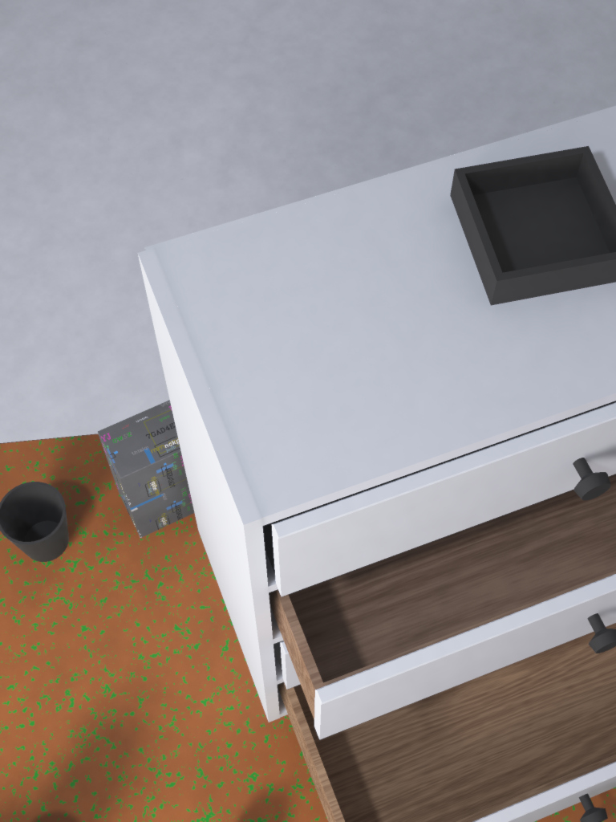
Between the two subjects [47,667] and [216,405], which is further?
[47,667]

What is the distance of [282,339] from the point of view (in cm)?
80.9

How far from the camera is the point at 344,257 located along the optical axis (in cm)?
84.6

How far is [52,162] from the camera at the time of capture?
267.7cm

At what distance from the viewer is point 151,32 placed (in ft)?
9.508

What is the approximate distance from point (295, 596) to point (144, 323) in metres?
1.546

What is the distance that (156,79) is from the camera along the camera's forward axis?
2.815m

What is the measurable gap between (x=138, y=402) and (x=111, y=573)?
3.565 feet

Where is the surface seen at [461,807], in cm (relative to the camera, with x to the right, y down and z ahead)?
(16.0, 41.2, 114.4)

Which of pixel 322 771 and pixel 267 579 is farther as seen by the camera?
pixel 322 771

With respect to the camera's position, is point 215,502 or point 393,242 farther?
point 215,502

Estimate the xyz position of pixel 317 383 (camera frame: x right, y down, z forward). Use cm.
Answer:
(0.7, -2.0, 79.0)

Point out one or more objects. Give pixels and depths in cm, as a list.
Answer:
- box (148, 468): 118.1 cm

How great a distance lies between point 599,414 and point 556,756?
52.5 centimetres

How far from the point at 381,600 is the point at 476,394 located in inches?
10.68

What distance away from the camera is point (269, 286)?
832mm

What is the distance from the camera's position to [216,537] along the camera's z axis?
1045 mm

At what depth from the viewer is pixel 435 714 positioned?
1191 millimetres
